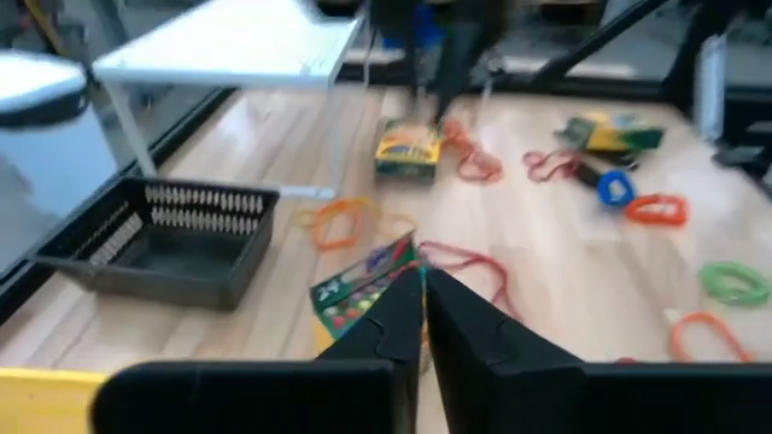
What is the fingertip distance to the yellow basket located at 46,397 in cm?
24.4cm
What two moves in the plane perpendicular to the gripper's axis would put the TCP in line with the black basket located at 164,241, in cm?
left by 22.7cm; down by 9.1cm
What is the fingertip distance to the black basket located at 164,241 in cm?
34.7cm
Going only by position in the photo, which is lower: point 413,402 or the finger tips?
point 413,402
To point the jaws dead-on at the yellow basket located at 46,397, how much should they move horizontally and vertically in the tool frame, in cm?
left by 20.4cm; down by 11.3cm
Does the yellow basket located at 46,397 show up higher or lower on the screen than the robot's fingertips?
lower
